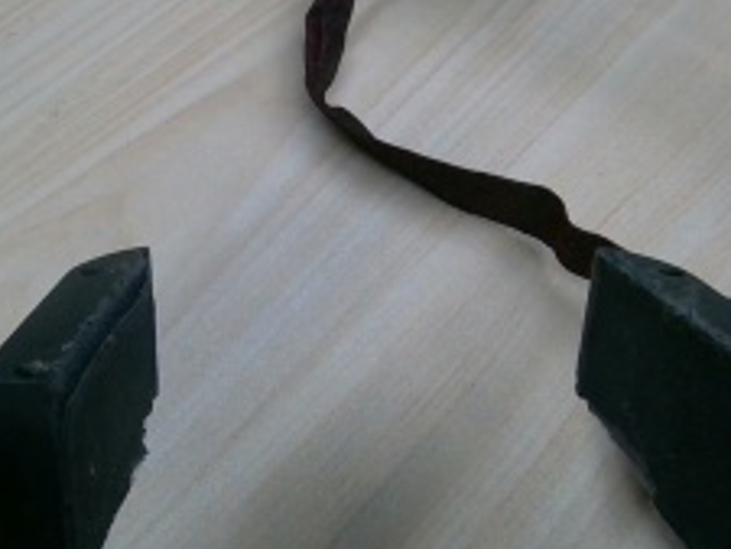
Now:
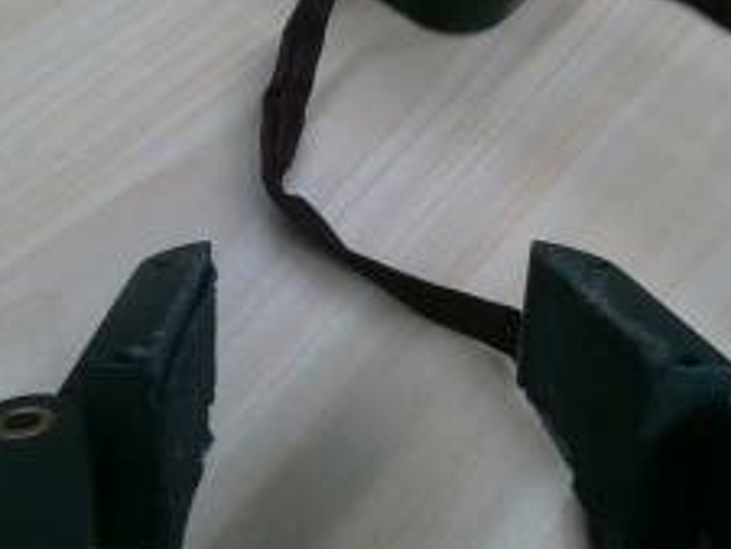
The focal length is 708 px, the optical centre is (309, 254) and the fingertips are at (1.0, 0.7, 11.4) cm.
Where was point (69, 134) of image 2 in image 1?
[132, 63]
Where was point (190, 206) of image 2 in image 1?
[240, 120]
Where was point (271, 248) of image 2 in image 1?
[315, 152]
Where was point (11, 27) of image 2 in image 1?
out of view
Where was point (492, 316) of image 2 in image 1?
[527, 204]
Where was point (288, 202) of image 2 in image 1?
[332, 113]
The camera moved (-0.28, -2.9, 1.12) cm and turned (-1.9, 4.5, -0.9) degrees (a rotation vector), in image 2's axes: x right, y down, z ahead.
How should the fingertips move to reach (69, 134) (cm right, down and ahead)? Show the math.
In image 1: (132, 63)
Lens distortion: small
Corrected for the turn = (132, 63) rotated by (1.9, -4.5, 0.9) degrees = (73, 29)
Parallax in y = 29 - 134 = -105 px
Pixels from centre = 29 - 254 = -225 px
Depth = (focal length × move down - pixels from centre × move ahead) / parallax = (708 × (-2.9) - (-225) × 1.12) / (-105) = (-2053.2 - (-252)) / (-105) = -1801.2 / (-105) = 17.2 cm
Right of the camera = (x - centre x) × depth / focal length = (69 - 309) × 17.2 / 708 = -5.8 cm
Down from the camera = (y - centre y) × depth / focal length = (134 - 254) × 17.2 / 708 = -2.9 cm
Offset = (right, down, depth) - fingertips = (-5.8, -2.9, 17.2) - (1.0, 0.7, 11.4) = (-6.8, -3.6, 5.8) cm
Is that point where the fingertips would close? no
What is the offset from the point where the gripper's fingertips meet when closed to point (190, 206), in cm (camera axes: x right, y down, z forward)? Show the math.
In image 1: (240, 120)
Lens distortion: small
Corrected for the turn = (240, 120) rotated by (1.9, -4.5, 0.9) degrees = (185, 92)
Parallax in y = 92 - 206 = -114 px
Pixels from centre = 92 - 254 = -162 px
Depth = (focal length × move down - pixels from centre × move ahead) / parallax = (708 × (-2.9) - (-162) × 1.12) / (-114) = (-2053.2 - (-181.44)) / (-114) = -1871.76 / (-114) = 16.4 cm
Right of the camera = (x - centre x) × depth / focal length = (190 - 309) × 16.4 / 708 = -2.8 cm
Down from the camera = (y - centre y) × depth / focal length = (206 - 254) × 16.4 / 708 = -1.1 cm
Offset = (right, down, depth) - fingertips = (-2.8, -1.1, 16.4) - (1.0, 0.7, 11.4) = (-3.8, -1.8, 5.0) cm
Is that point where the fingertips would close? no
